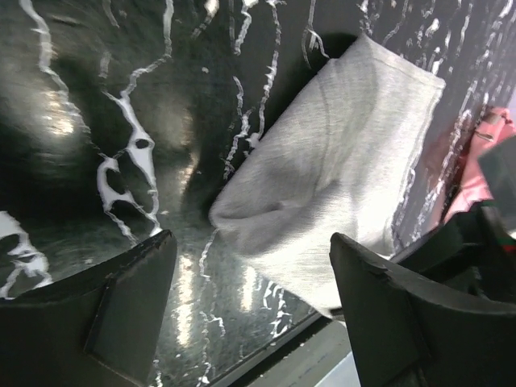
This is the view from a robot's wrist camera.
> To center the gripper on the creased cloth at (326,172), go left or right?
Right
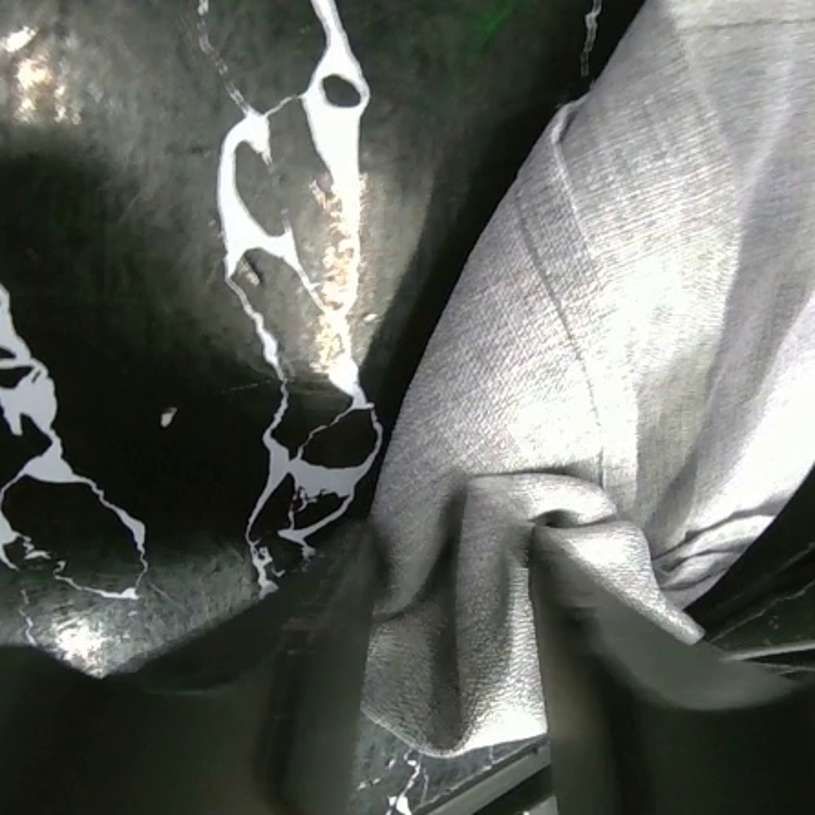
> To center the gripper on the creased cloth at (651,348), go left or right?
Right
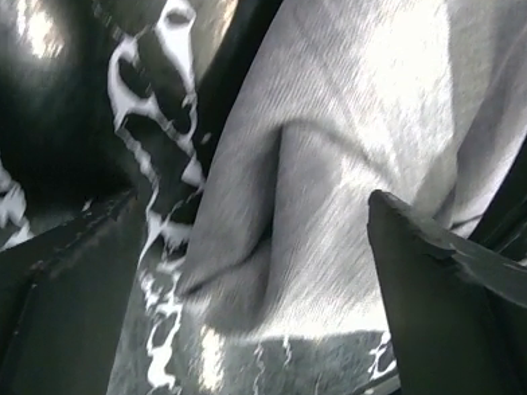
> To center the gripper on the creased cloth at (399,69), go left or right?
Right
